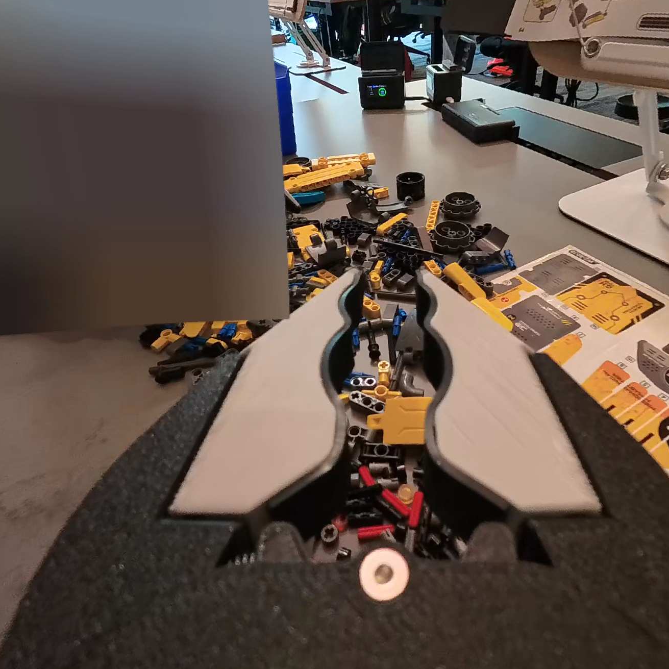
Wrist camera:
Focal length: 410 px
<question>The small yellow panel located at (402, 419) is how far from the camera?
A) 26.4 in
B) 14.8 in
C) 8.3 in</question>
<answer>C</answer>
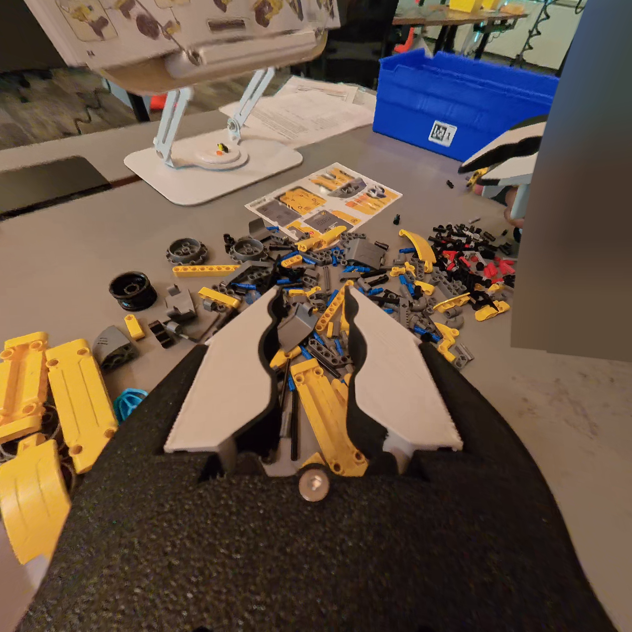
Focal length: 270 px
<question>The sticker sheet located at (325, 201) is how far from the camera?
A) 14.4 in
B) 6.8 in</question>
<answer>A</answer>
